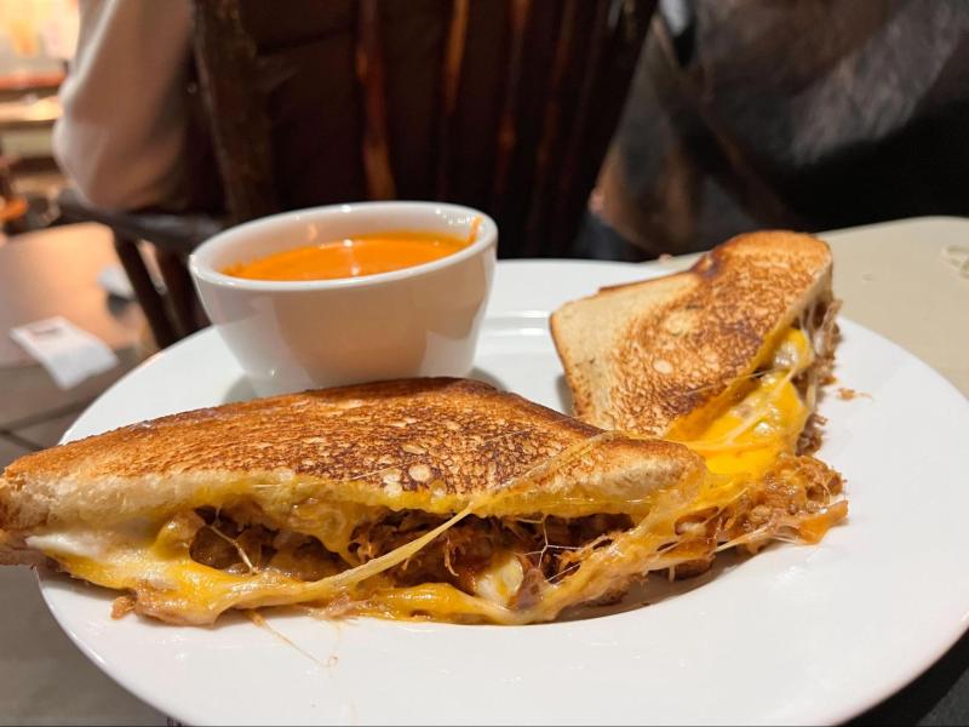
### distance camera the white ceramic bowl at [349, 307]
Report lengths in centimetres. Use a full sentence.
The distance between the lens and the white ceramic bowl at [349, 307] is 36.6 cm.

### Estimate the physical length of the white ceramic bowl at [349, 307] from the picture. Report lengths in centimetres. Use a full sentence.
The estimate for the length of the white ceramic bowl at [349, 307] is 9.0 cm.

